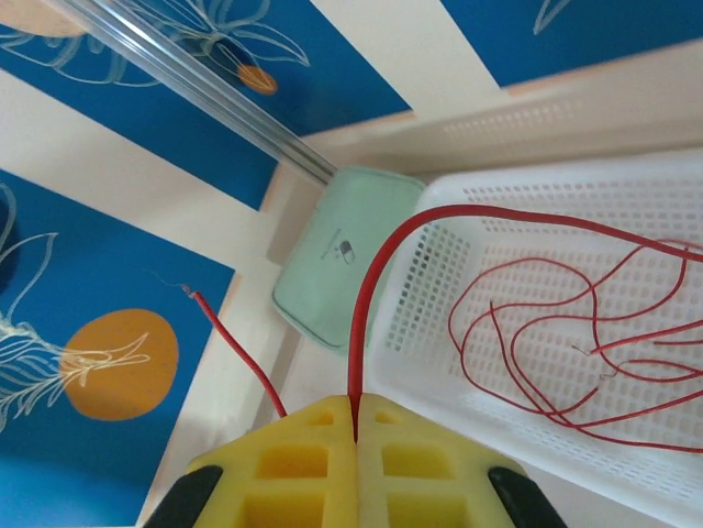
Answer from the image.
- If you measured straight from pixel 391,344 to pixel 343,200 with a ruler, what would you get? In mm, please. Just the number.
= 254
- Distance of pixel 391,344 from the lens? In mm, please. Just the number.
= 496
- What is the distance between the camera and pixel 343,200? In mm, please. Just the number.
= 656
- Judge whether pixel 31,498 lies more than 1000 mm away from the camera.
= nope
